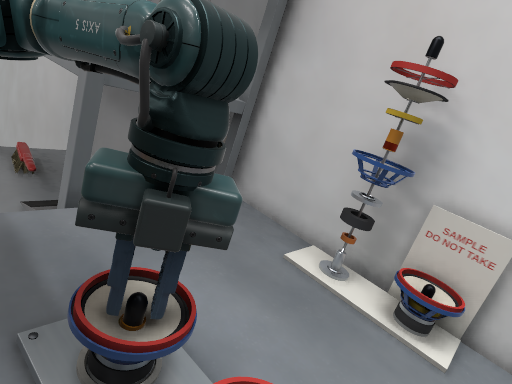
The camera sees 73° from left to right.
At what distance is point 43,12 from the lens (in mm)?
314

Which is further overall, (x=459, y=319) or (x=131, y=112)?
(x=131, y=112)

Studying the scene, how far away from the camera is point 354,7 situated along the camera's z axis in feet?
2.25

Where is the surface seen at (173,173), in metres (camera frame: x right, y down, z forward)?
(-0.054, -0.012, 0.225)

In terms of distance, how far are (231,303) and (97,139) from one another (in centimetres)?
114.6

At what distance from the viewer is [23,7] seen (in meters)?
0.32

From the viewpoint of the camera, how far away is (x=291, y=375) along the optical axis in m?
0.39

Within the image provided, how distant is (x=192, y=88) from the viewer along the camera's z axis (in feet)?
0.70

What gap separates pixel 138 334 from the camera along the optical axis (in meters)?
0.29

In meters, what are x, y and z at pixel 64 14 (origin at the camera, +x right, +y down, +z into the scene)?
(-0.165, -0.153, 0.295)

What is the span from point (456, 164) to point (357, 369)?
0.38m

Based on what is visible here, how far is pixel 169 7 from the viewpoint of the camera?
205 millimetres

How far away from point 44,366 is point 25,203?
82.8cm

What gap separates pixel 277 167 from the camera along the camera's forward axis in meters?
0.82

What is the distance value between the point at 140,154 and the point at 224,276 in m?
0.33

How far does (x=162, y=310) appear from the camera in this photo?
295 mm

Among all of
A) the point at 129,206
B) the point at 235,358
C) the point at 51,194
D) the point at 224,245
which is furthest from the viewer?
the point at 51,194

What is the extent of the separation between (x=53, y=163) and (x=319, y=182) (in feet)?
3.44

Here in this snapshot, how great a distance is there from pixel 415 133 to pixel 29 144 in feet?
6.44

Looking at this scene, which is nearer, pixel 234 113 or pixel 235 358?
pixel 235 358

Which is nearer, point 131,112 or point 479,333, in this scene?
point 479,333

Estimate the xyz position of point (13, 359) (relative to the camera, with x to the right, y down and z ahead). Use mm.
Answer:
(-211, 146, 300)

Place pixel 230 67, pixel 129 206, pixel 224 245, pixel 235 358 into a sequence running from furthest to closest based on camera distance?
pixel 235 358 > pixel 224 245 > pixel 129 206 > pixel 230 67
